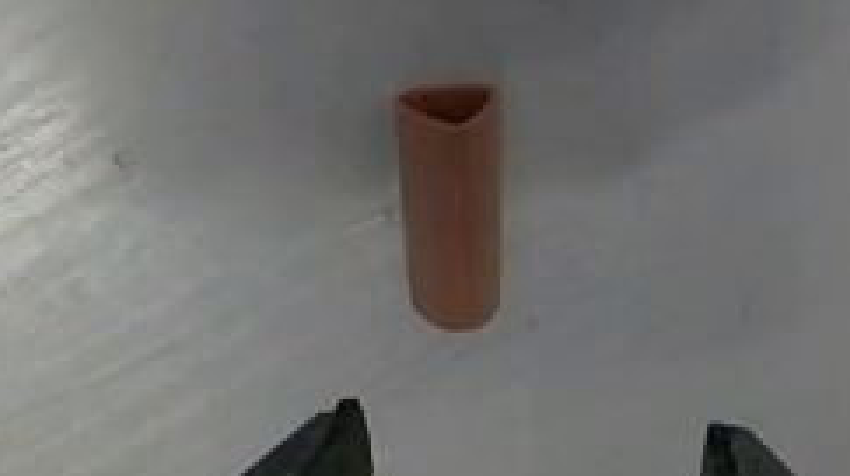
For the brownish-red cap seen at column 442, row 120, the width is 12 mm.
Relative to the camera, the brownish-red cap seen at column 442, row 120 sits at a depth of 171 mm.
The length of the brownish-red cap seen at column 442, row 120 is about 32 mm.
